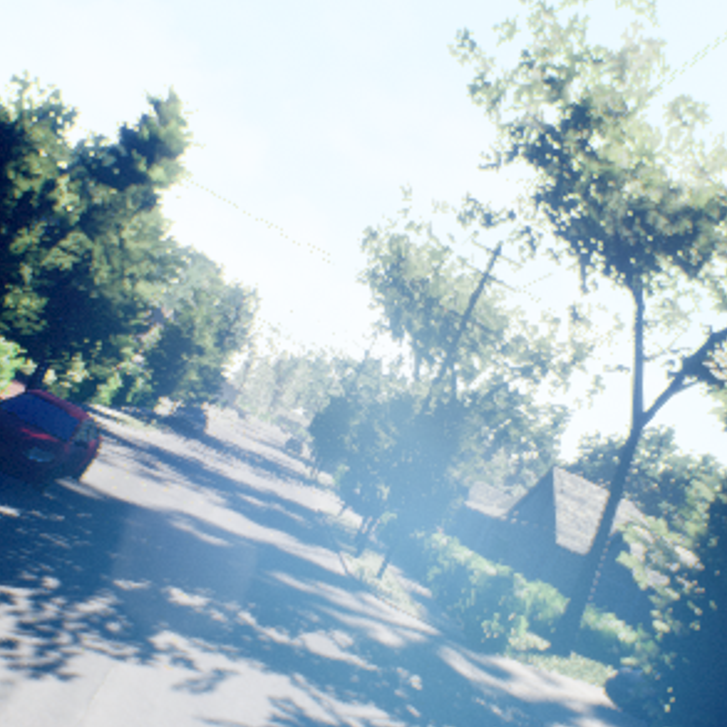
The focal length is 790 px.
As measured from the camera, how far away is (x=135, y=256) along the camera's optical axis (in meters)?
21.8

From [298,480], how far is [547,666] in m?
32.4

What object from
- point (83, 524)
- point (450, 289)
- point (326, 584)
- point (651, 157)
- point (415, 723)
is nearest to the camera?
point (415, 723)

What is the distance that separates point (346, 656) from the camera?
45.7ft

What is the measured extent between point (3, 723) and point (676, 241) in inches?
1114

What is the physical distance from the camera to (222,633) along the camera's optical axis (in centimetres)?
1208

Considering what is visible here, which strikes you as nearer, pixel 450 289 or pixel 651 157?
pixel 651 157

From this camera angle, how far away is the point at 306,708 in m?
10.4

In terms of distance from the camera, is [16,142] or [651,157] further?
[651,157]

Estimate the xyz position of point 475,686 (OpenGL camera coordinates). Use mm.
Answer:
(2327, -6718, -15921)

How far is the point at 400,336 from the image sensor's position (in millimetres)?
41208

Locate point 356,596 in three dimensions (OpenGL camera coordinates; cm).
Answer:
(-17, -608, -2014)

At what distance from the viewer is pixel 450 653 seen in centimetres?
1798

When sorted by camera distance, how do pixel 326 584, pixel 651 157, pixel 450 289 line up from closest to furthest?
pixel 326 584, pixel 651 157, pixel 450 289

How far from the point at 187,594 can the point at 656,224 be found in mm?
20776

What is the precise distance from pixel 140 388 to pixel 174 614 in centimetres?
3701

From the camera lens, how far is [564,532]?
44.1 m

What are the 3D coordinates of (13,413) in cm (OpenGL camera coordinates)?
(-720, -109, -1668)

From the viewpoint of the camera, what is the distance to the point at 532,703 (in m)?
16.9

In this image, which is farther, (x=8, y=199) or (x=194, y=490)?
(x=194, y=490)

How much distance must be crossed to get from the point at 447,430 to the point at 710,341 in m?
9.23

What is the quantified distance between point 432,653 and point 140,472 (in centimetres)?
1169

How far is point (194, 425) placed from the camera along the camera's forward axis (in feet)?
156
